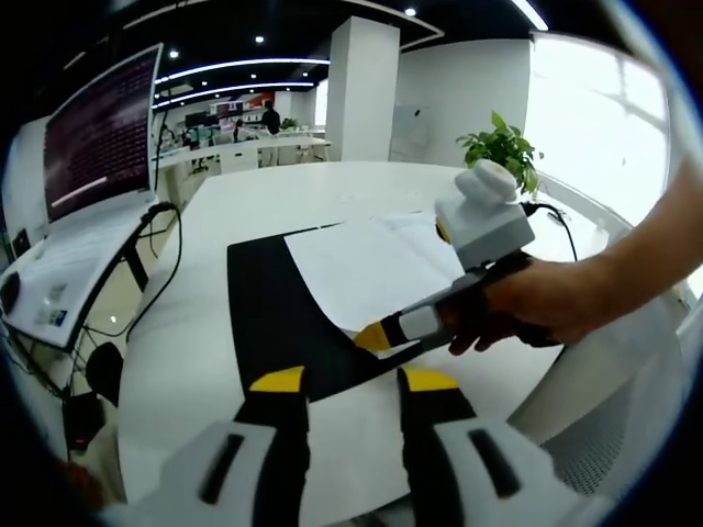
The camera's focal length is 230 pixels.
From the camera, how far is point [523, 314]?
Roughly 12.2 cm from the viewpoint.
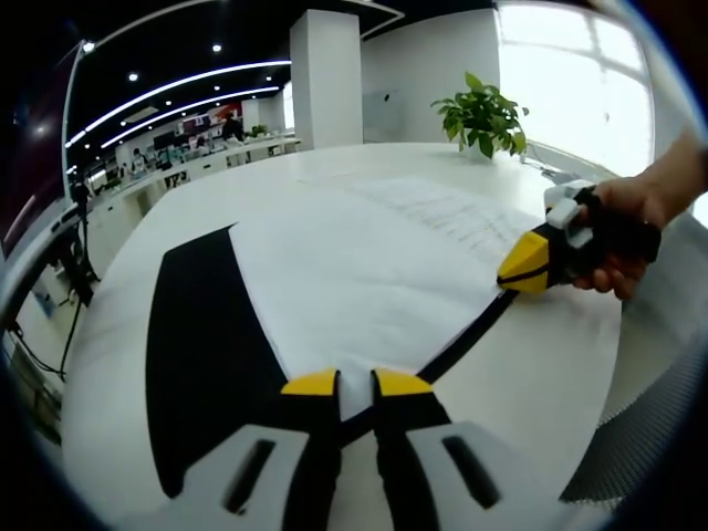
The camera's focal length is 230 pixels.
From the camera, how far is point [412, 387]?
Roughly 9.2 cm from the viewpoint.
